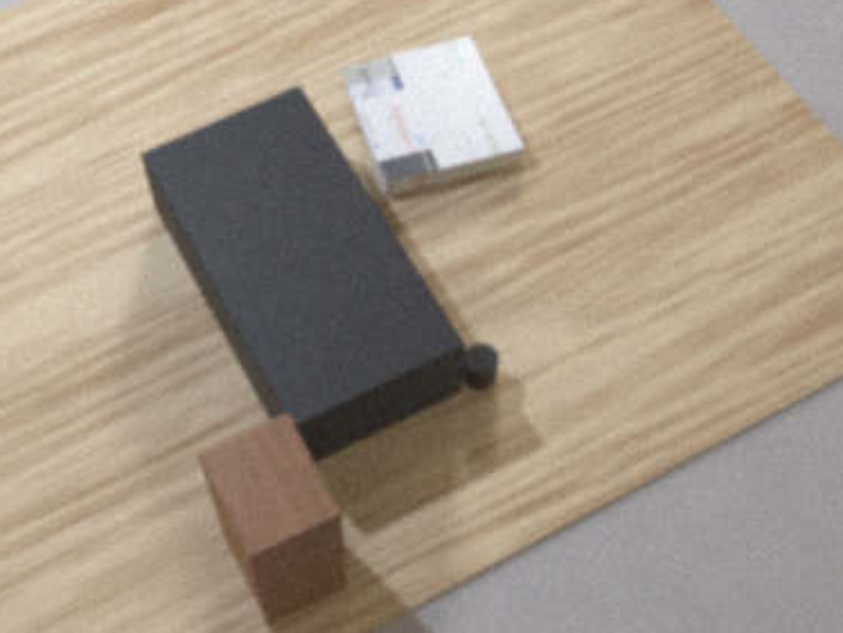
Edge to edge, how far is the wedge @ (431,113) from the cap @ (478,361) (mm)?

103 millimetres

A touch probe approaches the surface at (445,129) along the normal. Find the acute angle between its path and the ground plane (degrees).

82 deg

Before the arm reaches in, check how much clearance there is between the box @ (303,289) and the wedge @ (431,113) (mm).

22 millimetres

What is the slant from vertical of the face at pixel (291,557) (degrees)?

0 deg

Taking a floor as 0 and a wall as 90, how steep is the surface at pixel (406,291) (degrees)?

0 deg

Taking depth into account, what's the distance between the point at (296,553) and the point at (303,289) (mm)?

138 millimetres

